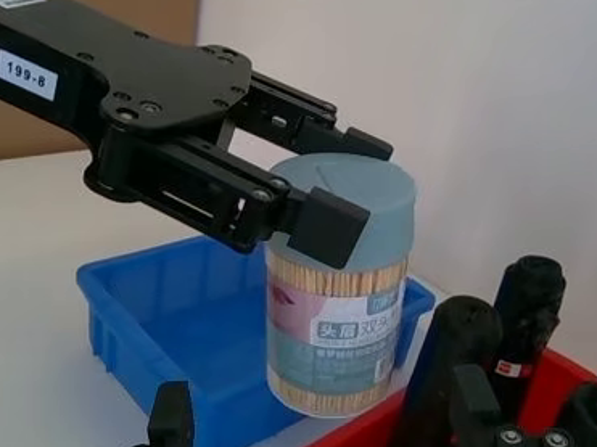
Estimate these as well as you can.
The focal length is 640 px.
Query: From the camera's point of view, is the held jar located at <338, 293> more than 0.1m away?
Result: yep
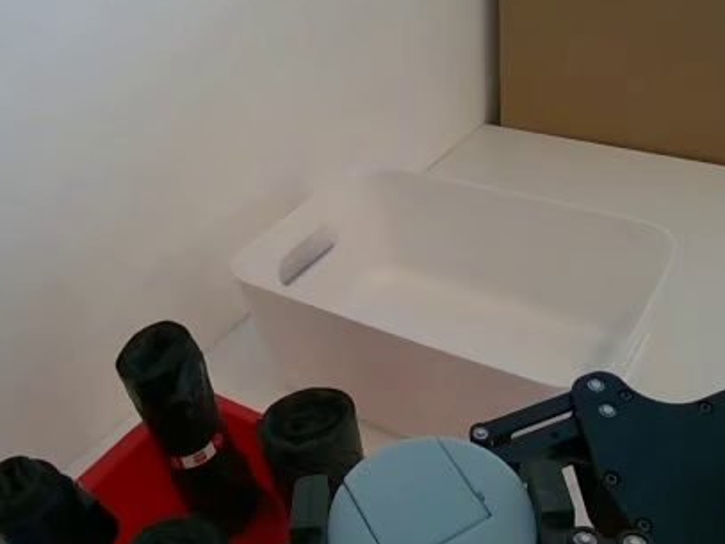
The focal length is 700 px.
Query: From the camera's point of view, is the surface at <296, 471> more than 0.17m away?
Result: yep
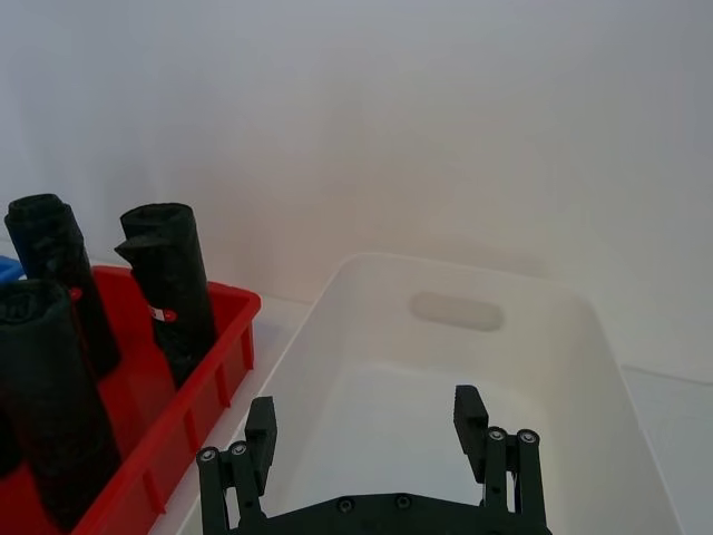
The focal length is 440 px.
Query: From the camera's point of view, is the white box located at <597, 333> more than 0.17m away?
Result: yep
